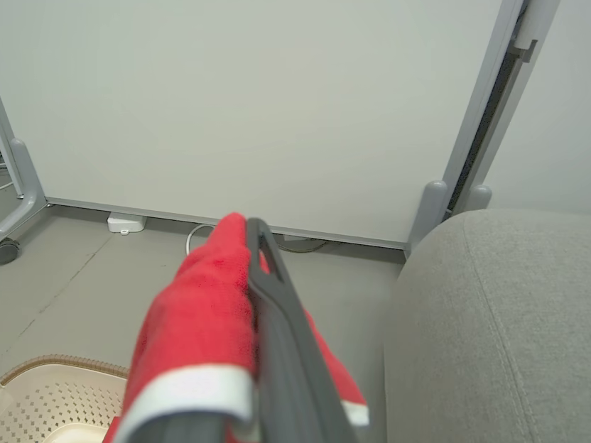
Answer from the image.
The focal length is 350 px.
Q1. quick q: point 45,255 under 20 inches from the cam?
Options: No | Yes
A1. No

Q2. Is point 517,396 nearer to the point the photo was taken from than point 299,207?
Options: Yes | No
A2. Yes

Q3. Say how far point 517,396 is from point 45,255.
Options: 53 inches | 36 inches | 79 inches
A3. 36 inches

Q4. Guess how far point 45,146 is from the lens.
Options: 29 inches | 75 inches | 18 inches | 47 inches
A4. 29 inches

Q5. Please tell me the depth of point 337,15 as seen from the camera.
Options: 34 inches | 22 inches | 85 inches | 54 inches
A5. 22 inches

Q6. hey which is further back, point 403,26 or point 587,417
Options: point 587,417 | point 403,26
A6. point 403,26

